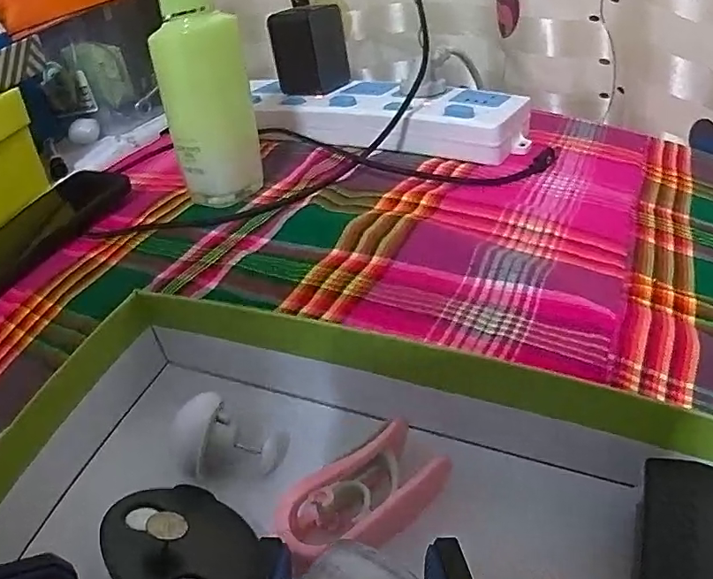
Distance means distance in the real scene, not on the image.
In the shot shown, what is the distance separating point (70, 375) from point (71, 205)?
8.07 inches

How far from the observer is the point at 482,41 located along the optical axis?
42.5cm

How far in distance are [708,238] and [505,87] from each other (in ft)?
0.776

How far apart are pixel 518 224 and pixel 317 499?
174 millimetres

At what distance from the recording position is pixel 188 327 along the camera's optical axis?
0.177 m

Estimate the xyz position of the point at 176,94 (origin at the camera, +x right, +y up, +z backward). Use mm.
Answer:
(-94, 109, -269)

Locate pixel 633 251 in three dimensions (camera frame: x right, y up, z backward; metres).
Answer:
(0.128, 0.024, -0.233)

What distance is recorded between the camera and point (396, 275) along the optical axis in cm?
22.8

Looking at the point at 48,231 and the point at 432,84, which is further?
the point at 432,84

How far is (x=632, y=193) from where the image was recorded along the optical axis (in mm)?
281

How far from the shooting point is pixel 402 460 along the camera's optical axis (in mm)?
150

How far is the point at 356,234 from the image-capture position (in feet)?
0.836

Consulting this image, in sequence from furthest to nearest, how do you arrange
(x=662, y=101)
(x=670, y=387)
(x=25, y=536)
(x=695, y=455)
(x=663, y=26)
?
(x=662, y=101)
(x=663, y=26)
(x=670, y=387)
(x=25, y=536)
(x=695, y=455)

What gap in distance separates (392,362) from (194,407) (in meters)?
0.057

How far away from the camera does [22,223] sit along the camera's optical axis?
316 millimetres

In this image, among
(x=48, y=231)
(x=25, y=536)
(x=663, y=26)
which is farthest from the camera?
(x=663, y=26)

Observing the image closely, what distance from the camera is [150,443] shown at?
0.548 ft

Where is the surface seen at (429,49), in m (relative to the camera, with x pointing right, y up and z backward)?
(0.066, 0.228, -0.473)

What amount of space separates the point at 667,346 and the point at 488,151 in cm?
16.9

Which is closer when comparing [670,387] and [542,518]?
[542,518]

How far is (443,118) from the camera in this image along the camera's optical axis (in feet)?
1.033

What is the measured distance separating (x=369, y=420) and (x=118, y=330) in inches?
3.53

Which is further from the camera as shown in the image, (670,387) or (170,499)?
(670,387)
